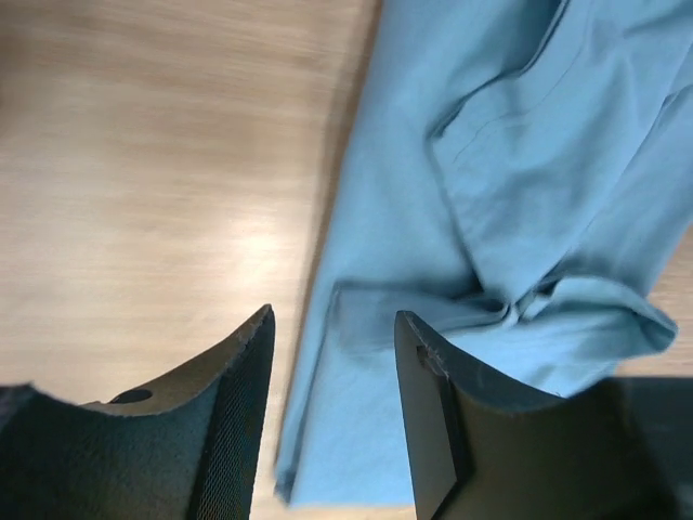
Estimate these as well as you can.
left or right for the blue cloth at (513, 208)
Right, as far as I can tell.
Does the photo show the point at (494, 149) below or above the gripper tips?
In the photo, the point at (494, 149) is above the gripper tips.
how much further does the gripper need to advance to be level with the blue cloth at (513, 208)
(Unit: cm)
About 7.5 cm along the axis.
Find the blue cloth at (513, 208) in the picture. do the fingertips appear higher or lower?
In the picture, the fingertips appear lower than the blue cloth at (513, 208).
